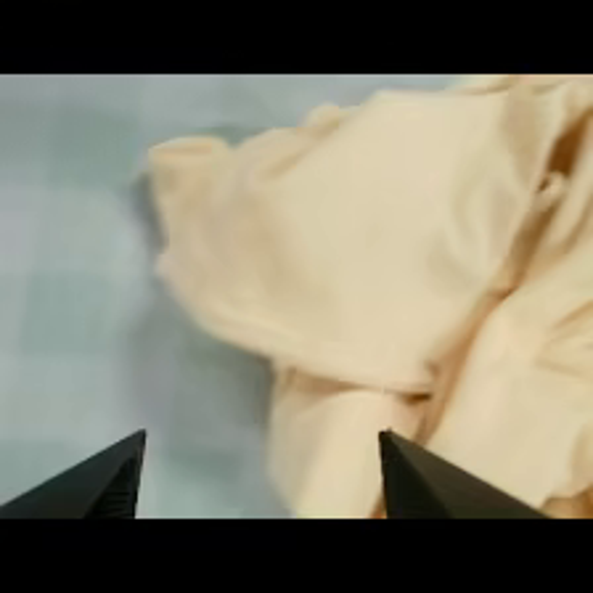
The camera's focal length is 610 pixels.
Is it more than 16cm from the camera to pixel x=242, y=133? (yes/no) Yes.
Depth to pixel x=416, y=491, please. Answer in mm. 162mm.
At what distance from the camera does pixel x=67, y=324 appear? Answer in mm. Somewhere near 303mm.
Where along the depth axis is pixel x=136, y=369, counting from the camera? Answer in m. Depth: 0.305m.
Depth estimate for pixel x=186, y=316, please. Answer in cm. 31.0cm, roughly.
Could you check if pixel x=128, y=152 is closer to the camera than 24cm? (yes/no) No.
